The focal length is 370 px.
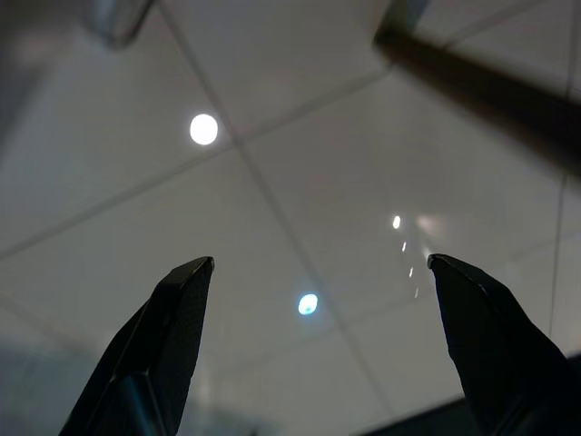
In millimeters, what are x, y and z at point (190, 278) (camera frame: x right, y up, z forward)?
(-26, -17, 94)

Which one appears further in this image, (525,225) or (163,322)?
(525,225)

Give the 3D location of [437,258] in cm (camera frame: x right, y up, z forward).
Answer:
(4.4, -1.4, 11.1)

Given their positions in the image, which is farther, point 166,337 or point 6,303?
point 6,303

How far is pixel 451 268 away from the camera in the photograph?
10.1 centimetres

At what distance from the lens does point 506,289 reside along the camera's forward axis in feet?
0.28

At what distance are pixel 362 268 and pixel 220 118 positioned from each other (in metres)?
0.49

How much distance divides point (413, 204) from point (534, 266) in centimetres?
43.5

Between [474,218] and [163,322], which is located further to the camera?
[474,218]

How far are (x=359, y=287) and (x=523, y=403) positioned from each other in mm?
908

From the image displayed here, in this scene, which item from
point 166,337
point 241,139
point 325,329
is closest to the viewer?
point 166,337

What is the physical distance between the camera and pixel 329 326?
1.03 metres

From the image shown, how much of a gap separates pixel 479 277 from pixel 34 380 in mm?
1235

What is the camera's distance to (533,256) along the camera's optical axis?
959mm

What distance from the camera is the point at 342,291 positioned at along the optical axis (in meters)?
0.95

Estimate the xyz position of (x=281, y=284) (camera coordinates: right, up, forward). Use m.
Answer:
(-0.024, -0.179, 0.926)

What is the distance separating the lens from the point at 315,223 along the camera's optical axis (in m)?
0.84

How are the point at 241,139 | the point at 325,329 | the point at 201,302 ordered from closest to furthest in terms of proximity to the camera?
the point at 201,302 < the point at 241,139 < the point at 325,329

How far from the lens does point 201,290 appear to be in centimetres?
10.5

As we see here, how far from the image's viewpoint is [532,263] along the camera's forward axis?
3.200 ft

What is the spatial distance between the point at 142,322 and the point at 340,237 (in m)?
0.80

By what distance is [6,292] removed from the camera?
0.83 metres

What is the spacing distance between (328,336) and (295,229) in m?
0.40
